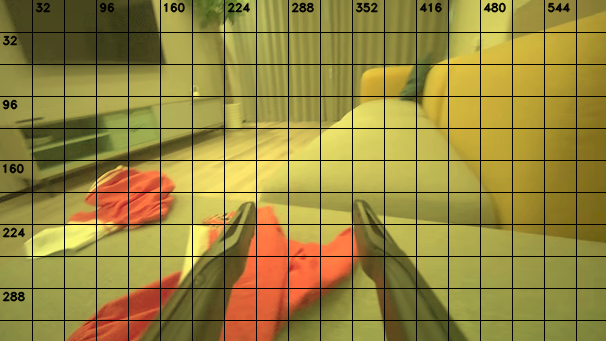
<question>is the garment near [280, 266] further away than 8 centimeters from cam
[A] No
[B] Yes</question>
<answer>B</answer>
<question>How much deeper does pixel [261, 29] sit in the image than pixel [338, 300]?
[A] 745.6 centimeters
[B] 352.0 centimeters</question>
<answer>B</answer>
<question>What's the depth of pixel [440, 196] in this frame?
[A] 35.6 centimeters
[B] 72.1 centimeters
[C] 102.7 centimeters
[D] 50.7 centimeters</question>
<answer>D</answer>
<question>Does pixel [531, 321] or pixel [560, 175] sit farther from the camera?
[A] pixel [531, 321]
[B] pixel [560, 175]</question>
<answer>B</answer>
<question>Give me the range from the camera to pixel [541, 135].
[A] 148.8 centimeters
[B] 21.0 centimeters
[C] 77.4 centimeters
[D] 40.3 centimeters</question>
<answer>D</answer>
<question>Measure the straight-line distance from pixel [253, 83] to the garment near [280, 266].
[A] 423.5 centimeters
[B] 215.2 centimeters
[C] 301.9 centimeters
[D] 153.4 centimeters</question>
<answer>A</answer>
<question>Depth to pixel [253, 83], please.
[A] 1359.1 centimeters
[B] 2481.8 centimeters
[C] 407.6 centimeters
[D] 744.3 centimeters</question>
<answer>C</answer>
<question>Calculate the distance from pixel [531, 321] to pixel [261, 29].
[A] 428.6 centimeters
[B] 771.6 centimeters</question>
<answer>A</answer>
